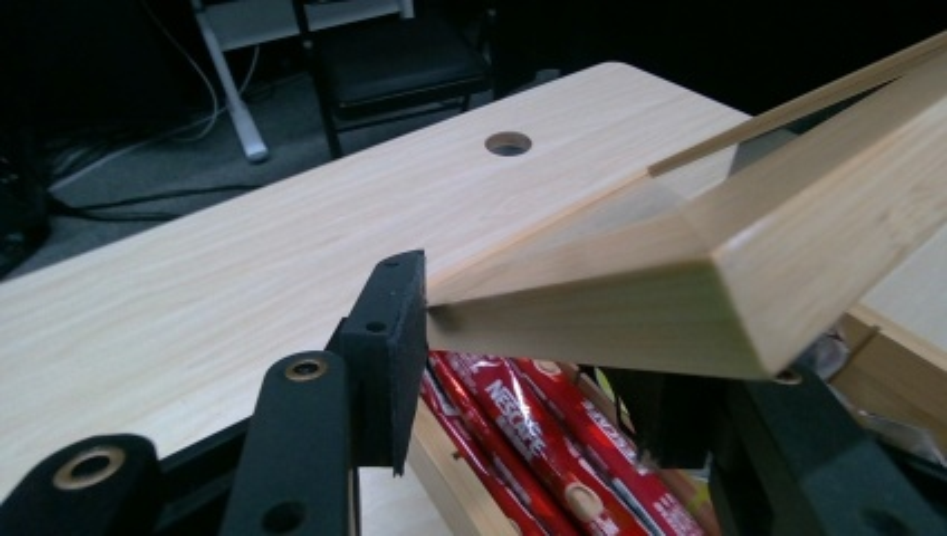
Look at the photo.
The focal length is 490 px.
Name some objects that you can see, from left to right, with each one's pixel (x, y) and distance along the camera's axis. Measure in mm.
- white desk: [168, 333], 351 mm
- black chair: [387, 68], 1172 mm
- red coffee stick packet: [432, 396], 235 mm
- red coffee stick packet: [492, 383], 224 mm
- red coffee stick packet: [505, 463], 207 mm
- red coffee stick packet: [601, 443], 206 mm

